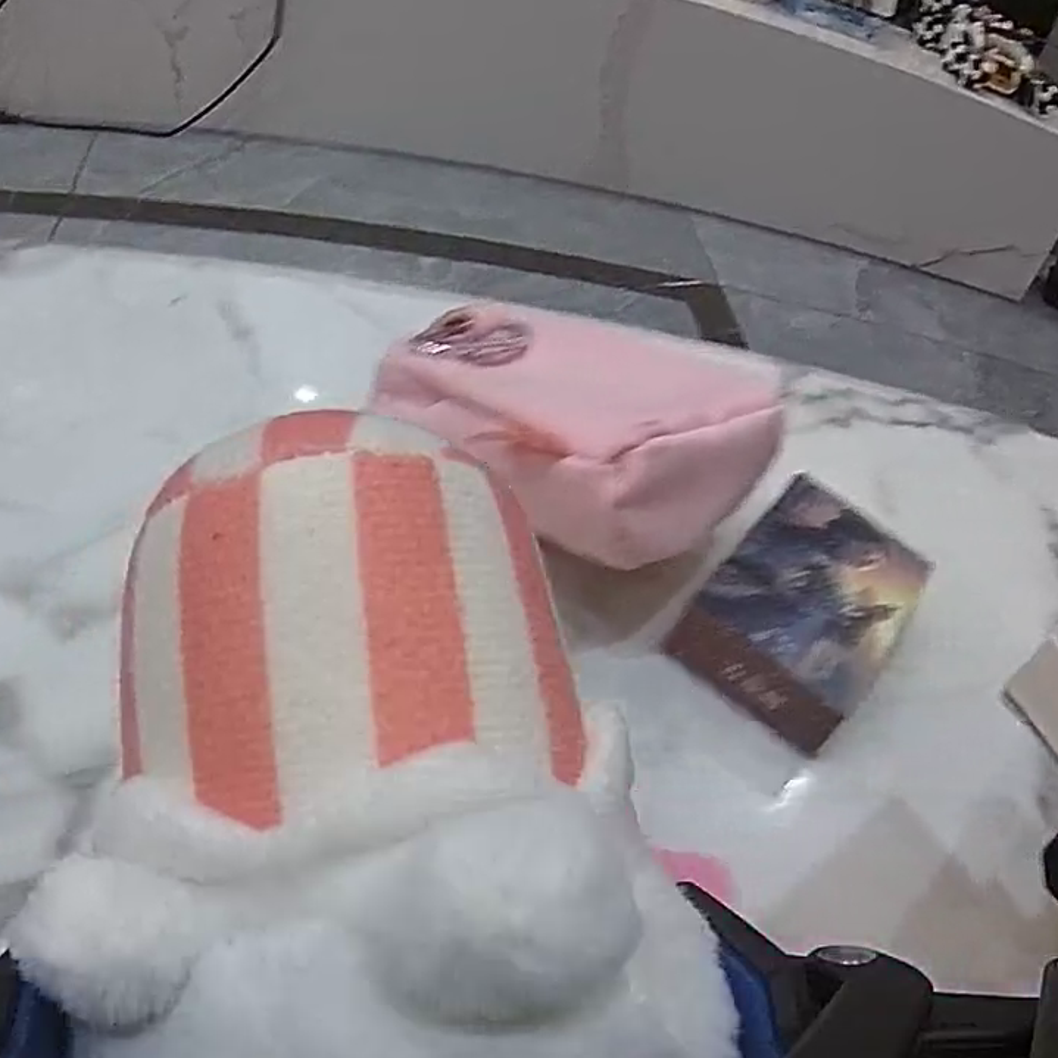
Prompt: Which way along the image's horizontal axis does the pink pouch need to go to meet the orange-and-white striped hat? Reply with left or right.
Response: left

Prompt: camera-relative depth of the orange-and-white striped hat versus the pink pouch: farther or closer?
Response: closer

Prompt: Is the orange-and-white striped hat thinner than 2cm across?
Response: no

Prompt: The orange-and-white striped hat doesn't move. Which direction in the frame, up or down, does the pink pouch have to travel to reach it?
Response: down

